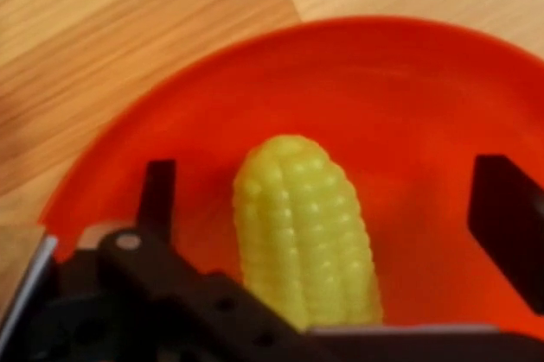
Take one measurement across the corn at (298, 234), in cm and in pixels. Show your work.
Actual span ≈ 3.1 cm
Endpoints: (239, 247), (363, 222)
Apparent span = √((363 − 239)² + (247 − 222)²) = 126 px
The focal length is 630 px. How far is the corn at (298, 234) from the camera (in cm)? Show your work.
Depth = focal length × actual span / apparent span = 630 × 3.1 / 126 = 15.5 cm
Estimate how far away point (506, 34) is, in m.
0.177
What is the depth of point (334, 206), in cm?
15.3
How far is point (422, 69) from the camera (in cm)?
16.5
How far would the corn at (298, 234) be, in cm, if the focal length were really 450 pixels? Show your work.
Depth = focal length × actual span / apparent span = 450 × 3.1 / 126 = 11.1 cm
